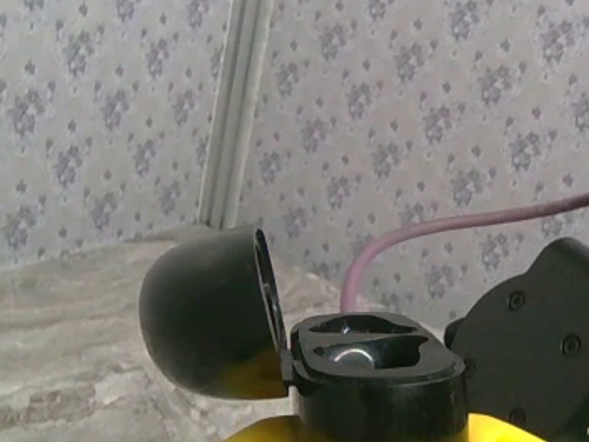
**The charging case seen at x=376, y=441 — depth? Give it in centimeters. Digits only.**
6.9

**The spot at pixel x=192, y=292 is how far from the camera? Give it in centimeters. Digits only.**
7.8

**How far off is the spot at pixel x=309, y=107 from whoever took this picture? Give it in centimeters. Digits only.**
91.0

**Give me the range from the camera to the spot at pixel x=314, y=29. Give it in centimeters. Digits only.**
88.5

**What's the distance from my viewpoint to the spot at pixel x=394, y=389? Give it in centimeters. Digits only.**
6.9

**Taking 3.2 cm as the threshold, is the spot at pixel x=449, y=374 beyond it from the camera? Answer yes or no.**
Yes

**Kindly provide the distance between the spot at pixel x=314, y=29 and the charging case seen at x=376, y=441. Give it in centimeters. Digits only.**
86.4

